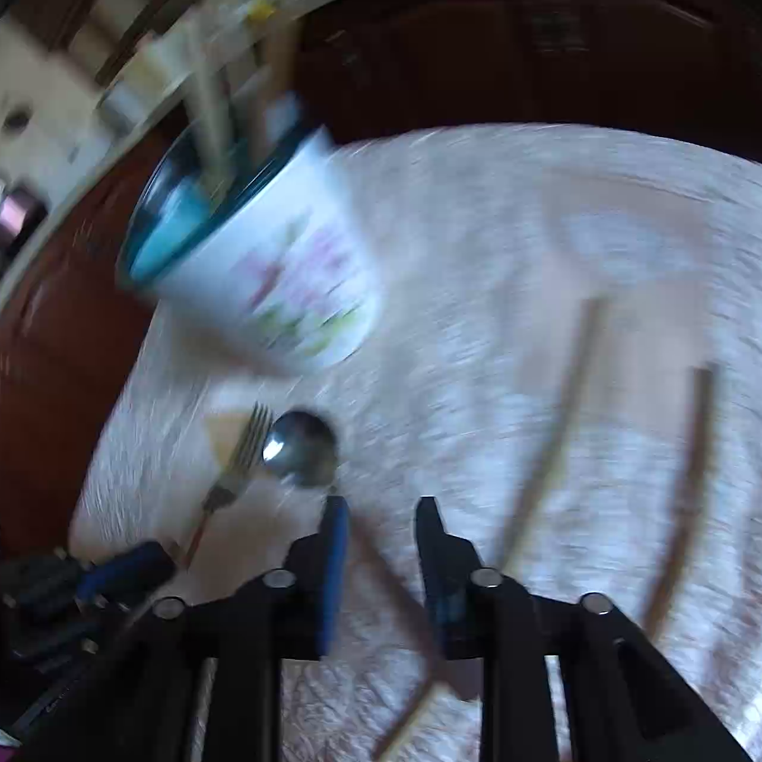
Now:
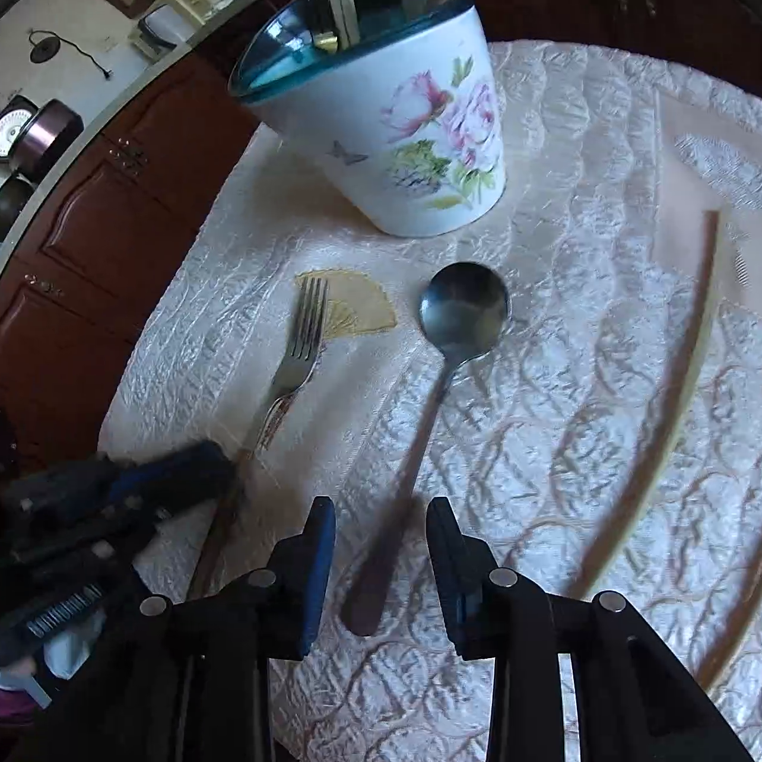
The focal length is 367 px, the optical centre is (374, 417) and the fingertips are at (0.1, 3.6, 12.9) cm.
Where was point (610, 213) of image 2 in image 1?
[475, 333]
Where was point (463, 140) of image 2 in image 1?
[308, 299]
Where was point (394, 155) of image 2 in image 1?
[250, 324]
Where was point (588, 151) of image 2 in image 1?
[462, 259]
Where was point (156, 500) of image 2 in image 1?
[116, 599]
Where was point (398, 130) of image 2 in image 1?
[245, 306]
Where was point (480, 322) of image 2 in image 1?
[319, 465]
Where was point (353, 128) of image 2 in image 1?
[209, 310]
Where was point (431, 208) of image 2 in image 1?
[301, 356]
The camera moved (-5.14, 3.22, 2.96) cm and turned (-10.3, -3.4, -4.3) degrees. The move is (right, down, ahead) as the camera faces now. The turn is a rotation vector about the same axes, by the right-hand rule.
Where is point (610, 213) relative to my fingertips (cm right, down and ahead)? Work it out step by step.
In image 1: (475, 333)
Lens distortion: too large to triangulate
Depth by eye ≈ 13.2 cm
Right of the camera ≈ 11.6 cm
Down from the camera ≈ -10.0 cm
Offset = (right, down, depth) - fingertips = (11.6, -10.0, 13.2) - (0.1, 3.6, 12.9) = (11.5, -13.6, 0.3) cm
Would the fingertips close on that exact spot? no
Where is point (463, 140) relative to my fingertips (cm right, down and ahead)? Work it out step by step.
In image 1: (308, 299)
Lens distortion: too large to triangulate
Depth by eye ≈ 12.1 cm
Right of the camera ≈ 3.8 cm
Down from the camera ≈ -11.9 cm
Offset = (right, down, depth) - fingertips = (3.8, -11.9, 12.1) - (0.1, 3.6, 12.9) = (3.7, -15.5, -0.8) cm
Would the fingertips close on that exact spot? no
